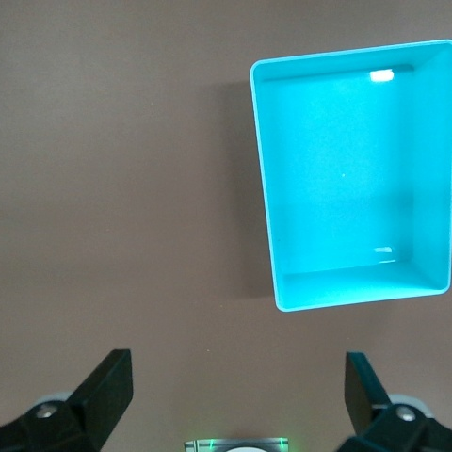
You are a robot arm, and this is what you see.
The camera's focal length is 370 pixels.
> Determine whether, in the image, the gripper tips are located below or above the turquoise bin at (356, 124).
below
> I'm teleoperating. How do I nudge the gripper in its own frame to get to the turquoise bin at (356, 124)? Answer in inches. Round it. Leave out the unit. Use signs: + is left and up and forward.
-6, 7, 15
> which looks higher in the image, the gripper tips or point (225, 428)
the gripper tips
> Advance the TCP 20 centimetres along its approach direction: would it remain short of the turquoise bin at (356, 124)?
yes
